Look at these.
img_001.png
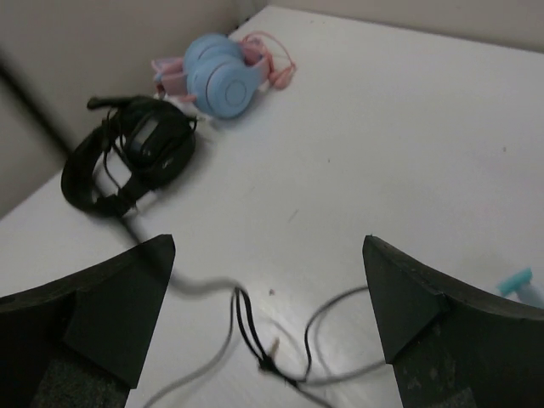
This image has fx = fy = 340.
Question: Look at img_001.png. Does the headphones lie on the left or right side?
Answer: left

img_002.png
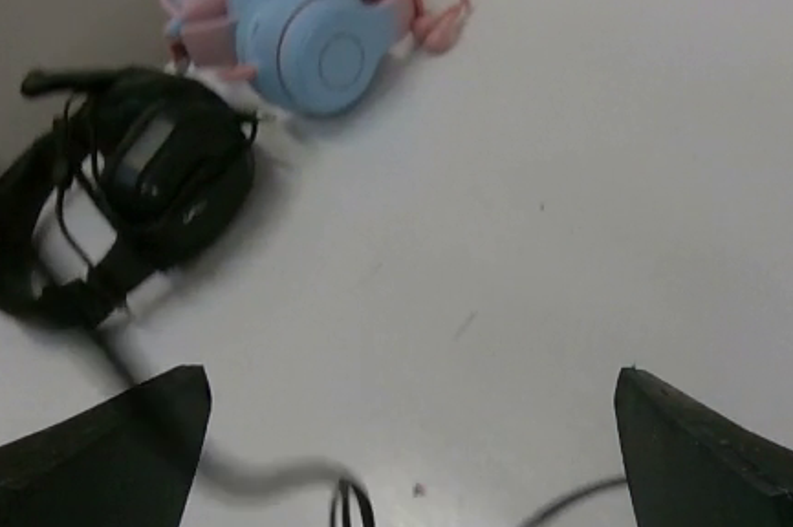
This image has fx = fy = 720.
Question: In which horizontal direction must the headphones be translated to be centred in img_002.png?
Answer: right

